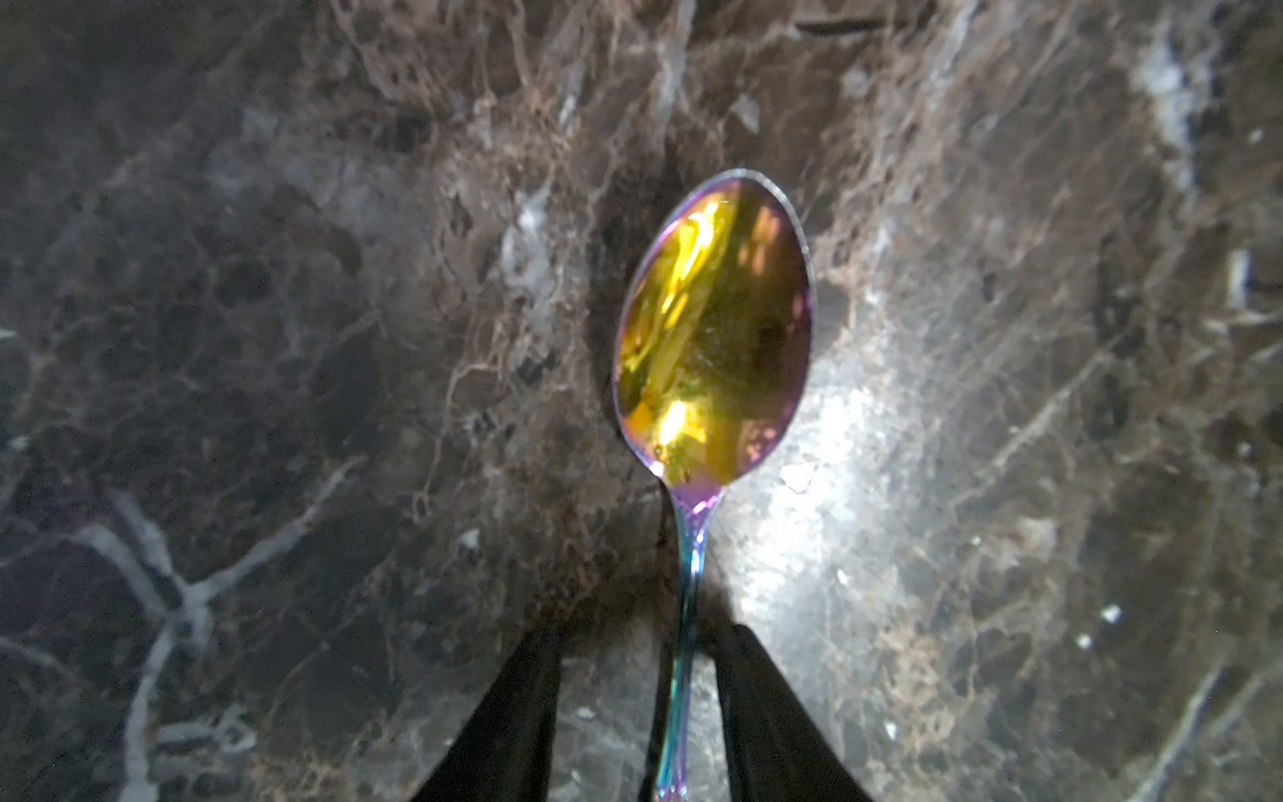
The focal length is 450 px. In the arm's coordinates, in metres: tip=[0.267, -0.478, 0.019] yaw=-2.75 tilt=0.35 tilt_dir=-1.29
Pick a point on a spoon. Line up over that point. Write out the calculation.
Spoon: pixel (715, 321)
Going straight down, the gripper lands at: (632, 644)
Offset right in the picture ≈ 0.015 m
Offset up in the picture ≈ 0.063 m
Picture right, in the arm's axes = (cos(yaw), sin(yaw)) = (cos(-2.75), sin(-2.75)) = (-0.924, -0.382)
Picture up, in the arm's axes = (-sin(yaw), cos(yaw)) = (0.382, -0.924)
Move = offset right × picture right + offset up × picture up = 0.015 × (-0.924, -0.382) + 0.063 × (0.382, -0.924) = (0.010, -0.064) m
Target = tip + move = (0.267, -0.478) + (0.010, -0.064) = (0.277, -0.542) m
Length of the move = √(0.010² + (-0.064)²) = 0.065 m
Lined up before moving (within 0.02 m)? 0.065 ≥ 0.02, so no
